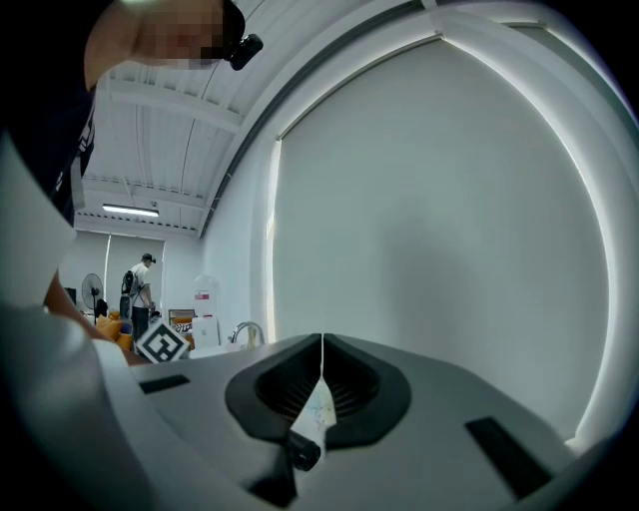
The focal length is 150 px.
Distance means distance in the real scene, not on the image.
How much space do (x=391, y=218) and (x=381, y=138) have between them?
0.40 meters

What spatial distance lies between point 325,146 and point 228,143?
1.53m

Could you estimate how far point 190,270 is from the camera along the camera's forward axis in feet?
10.71

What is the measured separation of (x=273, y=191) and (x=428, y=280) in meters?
1.17

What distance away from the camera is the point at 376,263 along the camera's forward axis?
54.0 centimetres

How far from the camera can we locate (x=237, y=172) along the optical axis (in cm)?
160.1

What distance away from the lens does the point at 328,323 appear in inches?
25.67

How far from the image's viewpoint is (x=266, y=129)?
1.14m

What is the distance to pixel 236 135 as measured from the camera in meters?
1.21

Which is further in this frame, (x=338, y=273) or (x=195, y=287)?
(x=195, y=287)

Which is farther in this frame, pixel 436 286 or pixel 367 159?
pixel 367 159

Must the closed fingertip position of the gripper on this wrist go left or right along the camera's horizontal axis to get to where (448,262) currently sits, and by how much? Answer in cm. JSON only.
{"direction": "right", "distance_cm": 39.4}

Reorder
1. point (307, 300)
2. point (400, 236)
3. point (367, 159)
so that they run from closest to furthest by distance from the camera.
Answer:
point (400, 236) → point (367, 159) → point (307, 300)

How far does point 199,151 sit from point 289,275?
2123 millimetres

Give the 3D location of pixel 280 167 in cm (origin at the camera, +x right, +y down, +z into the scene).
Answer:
(-35.0, -75.2, 114.8)

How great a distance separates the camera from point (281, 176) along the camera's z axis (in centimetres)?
110.9

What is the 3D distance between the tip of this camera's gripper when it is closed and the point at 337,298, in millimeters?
553

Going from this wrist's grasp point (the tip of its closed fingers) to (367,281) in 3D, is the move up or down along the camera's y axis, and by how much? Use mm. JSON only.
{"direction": "down", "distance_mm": 47}

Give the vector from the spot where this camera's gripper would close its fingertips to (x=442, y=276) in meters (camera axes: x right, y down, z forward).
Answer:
(0.378, 0.012, 0.280)

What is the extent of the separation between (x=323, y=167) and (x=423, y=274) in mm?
743

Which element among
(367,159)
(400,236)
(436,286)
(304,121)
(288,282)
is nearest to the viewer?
(436,286)

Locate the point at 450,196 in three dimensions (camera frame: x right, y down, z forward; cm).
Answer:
(41.9, -19.4, 38.2)

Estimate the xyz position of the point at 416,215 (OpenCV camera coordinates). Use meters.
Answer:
(0.327, -0.140, 0.458)

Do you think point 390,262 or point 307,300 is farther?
point 307,300

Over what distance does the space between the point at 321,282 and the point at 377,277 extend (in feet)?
0.90

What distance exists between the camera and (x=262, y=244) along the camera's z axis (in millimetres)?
984

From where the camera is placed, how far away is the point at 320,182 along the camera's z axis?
2.597 ft
